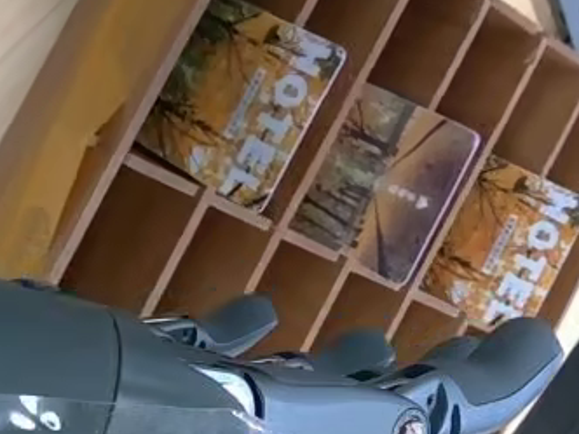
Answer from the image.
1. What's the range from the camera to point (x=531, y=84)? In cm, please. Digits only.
28.4
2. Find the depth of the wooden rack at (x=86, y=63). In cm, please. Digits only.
26.7
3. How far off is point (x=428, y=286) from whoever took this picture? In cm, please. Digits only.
28.3
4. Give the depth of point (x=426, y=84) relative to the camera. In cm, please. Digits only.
26.3
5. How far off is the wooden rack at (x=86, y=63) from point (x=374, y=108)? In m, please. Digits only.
0.098
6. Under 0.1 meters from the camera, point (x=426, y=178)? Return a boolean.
false
